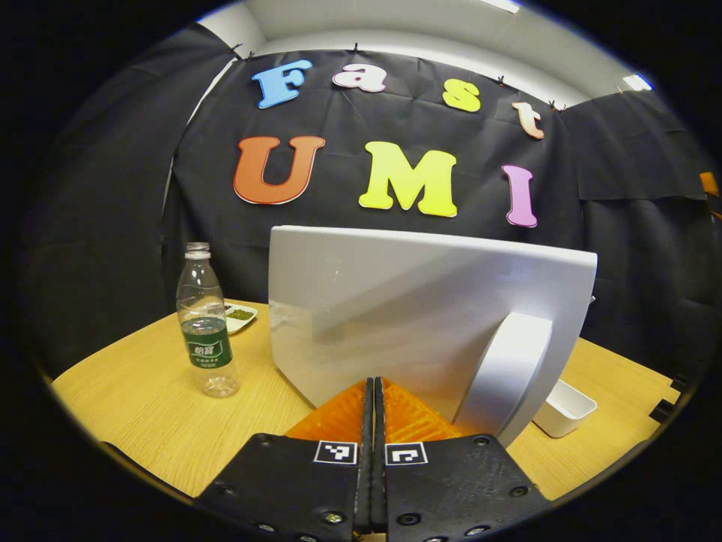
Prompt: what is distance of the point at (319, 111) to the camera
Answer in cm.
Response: 67.5 centimetres.

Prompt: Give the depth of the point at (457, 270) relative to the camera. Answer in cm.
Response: 12.2 centimetres.

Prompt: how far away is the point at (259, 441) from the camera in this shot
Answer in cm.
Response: 6.4 centimetres.

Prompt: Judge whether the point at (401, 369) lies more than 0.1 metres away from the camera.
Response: Yes.

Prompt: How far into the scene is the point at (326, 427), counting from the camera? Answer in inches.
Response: 3.5 inches.

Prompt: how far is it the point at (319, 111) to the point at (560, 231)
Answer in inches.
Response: 43.5 inches.

